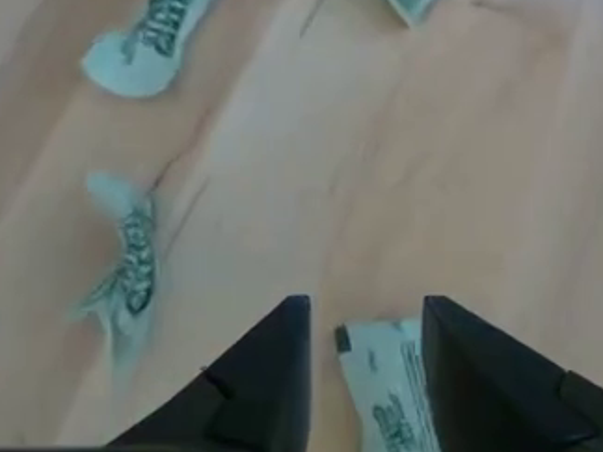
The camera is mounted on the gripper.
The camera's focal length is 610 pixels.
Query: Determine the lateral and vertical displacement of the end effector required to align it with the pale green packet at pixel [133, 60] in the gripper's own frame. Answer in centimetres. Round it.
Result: 7 cm to the left, 4 cm up.
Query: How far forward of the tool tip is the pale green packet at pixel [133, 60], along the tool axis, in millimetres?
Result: About 87 mm.
